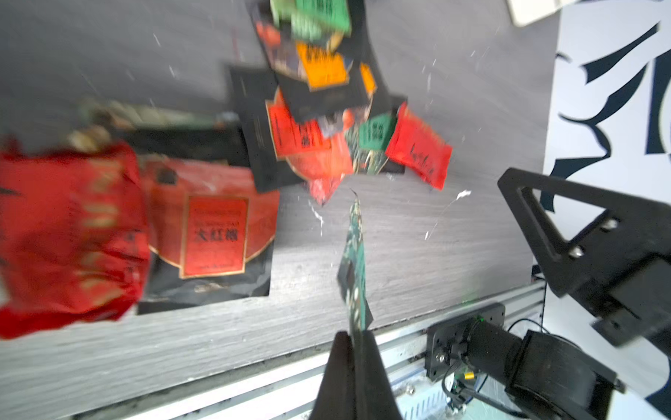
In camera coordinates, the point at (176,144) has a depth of 16 cm.
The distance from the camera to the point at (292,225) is 21 cm.
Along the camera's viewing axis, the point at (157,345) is 17 cm out.
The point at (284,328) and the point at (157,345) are 9 cm apart.
